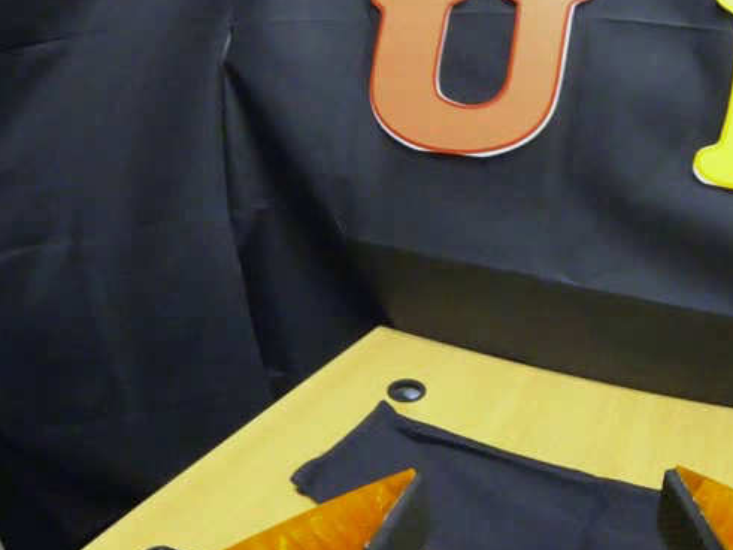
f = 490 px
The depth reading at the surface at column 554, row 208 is 54.6 centimetres.
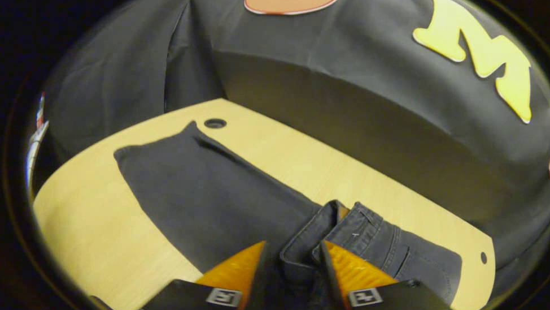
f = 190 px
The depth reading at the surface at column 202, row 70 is 57.6 centimetres.
